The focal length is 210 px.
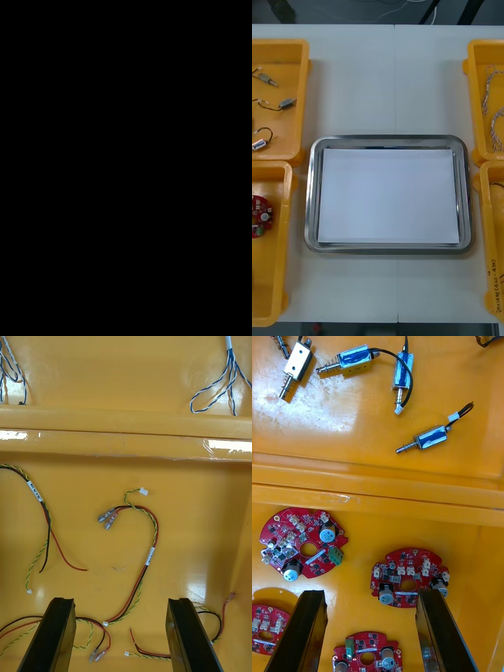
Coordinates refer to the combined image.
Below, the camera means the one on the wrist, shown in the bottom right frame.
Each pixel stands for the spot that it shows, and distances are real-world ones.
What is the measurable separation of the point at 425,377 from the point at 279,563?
0.834ft

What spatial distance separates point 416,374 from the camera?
0.206 m

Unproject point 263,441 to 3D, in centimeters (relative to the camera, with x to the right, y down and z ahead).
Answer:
(-11.5, -6.0, 21.4)

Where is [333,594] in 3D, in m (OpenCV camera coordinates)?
(-0.048, 0.119, 0.255)

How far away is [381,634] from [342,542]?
0.140m

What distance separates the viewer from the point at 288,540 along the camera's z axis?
0.717 feet

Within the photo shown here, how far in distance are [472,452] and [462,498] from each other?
0.084m

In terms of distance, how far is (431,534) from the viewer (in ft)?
0.797

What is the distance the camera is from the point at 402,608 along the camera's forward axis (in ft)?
0.865

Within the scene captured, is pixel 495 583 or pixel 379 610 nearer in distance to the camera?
pixel 495 583

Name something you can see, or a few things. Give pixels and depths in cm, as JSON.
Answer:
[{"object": "bin wall", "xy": [378, 487], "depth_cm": 16.4}]

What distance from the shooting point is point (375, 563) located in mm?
248

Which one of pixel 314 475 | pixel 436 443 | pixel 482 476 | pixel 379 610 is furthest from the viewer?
pixel 379 610

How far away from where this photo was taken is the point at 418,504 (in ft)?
0.551

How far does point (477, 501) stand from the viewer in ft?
0.556

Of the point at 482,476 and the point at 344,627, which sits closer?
the point at 482,476

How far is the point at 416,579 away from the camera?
0.245 meters

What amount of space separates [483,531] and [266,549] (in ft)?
0.810
